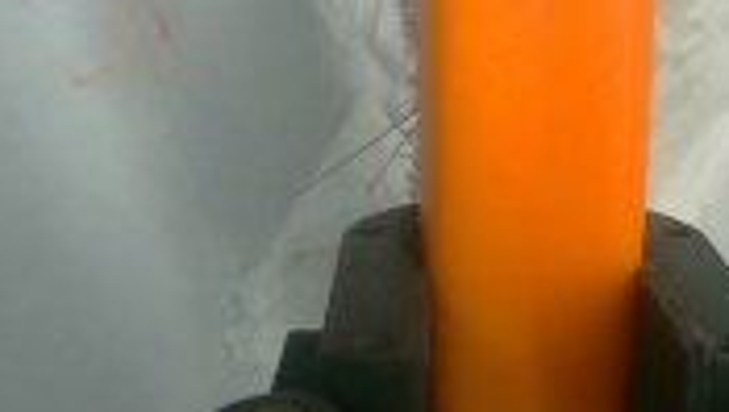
Is point column 439, row 10 nearer the camera than point column 181, row 297 is? (yes/no) yes
Which of the two, point column 335, row 72 or point column 318, row 393, is further from the camera? point column 335, row 72
Please estimate how far point column 335, row 72 lies from point column 181, row 297. approximately 2.4 inches
Is point column 660, row 289 at a shallower depth than point column 693, row 210? (yes/no) yes
From where this photo was taken, how far away is point column 218, row 247? approximately 7.9 inches
What's the length of the vector from point column 439, row 10 to point column 218, row 247? approximately 4.9 inches
